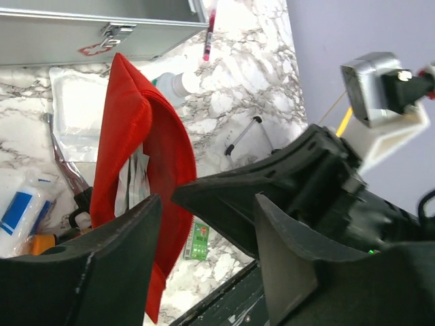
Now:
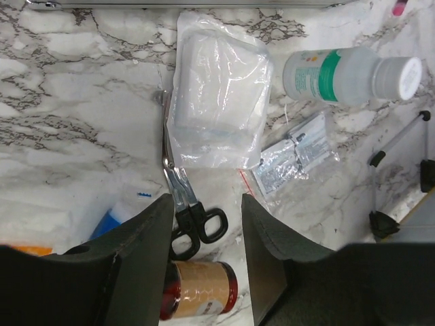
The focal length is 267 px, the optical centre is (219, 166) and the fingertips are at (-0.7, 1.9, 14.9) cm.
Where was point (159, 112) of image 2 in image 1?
[46, 127]
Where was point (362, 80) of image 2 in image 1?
[170, 90]
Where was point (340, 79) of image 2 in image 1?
[162, 93]
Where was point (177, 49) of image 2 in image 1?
[51, 88]
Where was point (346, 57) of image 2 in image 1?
[159, 79]
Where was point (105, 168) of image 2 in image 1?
[11, 166]
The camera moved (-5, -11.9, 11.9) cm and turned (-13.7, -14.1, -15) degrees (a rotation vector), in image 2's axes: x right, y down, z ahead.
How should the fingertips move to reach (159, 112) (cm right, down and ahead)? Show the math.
Same point in image 1: (46, 127)
Lens distortion: small
Corrected for the turn = (46, 127) rotated by (13.7, 14.1, 15) degrees = (141, 32)
Parallax in y = 32 - 112 = -80 px
Pixels from centre = 32 - 166 = -134 px
Depth = (focal length * move down - pixels from centre * move ahead) / parallax = (267 * (-11.9) - (-134) * 11.9) / (-80) = (-3177.3 - (-1594.6)) / (-80) = -1582.7 / (-80) = 19.8 cm
Right of the camera = (x - centre x) * depth / focal length = (159 - 219) * 19.8 / 267 = -4.4 cm
Down from the camera = (y - centre y) * depth / focal length = (112 - 166) * 19.8 / 267 = -4.0 cm
From the fingertips = (right, down, depth) - fingertips = (-4.4, -4.0, 19.8) - (-0.7, 1.9, 14.9) = (-3.7, -5.9, 4.9) cm
Would the fingertips close on that exact spot? no
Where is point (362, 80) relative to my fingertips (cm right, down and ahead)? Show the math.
Same point in image 1: (170, 90)
Lens distortion: small
Corrected for the turn = (170, 90) rotated by (13.7, 14.1, 15) degrees = (267, 13)
Parallax in x = 267 - 362 = -95 px
Pixels from centre = 267 - 219 = 48 px
Depth = (focal length * move right - pixels from centre * move ahead) / parallax = (267 * (-5) - 48 * 11.9) / (-95) = (-1335 - 571.2) / (-95) = -1906.2 / (-95) = 20.1 cm
Right of the camera = (x - centre x) * depth / focal length = (362 - 219) * 20.1 / 267 = 10.8 cm
Down from the camera = (y - centre y) * depth / focal length = (80 - 166) * 20.1 / 267 = -6.5 cm
From the fingertips = (right, down, depth) - fingertips = (10.8, -6.5, 20.1) - (-0.7, 1.9, 14.9) = (11.5, -8.4, 5.2) cm
Would the fingertips close on that exact spot? no
